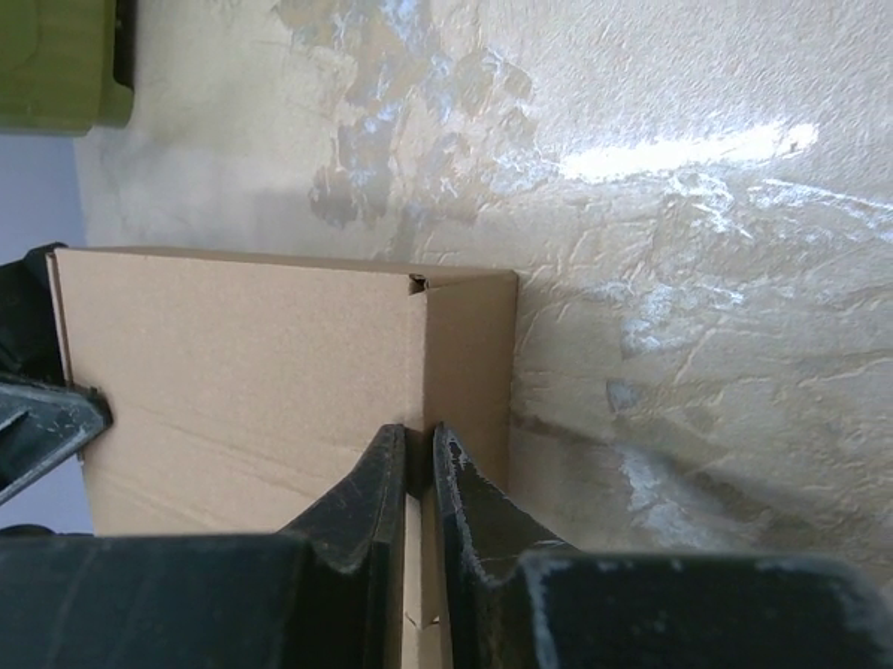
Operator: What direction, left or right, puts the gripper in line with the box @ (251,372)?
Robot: left
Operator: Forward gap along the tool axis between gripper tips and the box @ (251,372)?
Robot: around 2.8 centimeters
